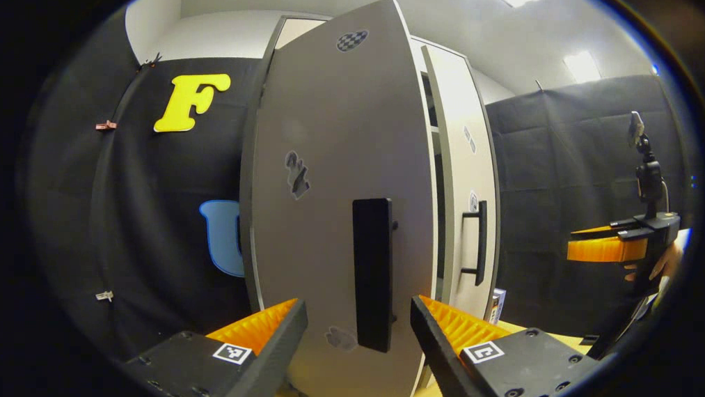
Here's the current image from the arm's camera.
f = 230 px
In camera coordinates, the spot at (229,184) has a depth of 27.4 inches.
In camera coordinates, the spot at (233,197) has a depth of 27.6 inches.
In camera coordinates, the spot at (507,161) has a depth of 42.4 inches.
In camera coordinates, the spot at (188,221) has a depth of 24.4 inches.
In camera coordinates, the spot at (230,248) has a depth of 26.8 inches.
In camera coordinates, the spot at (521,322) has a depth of 32.0 inches.
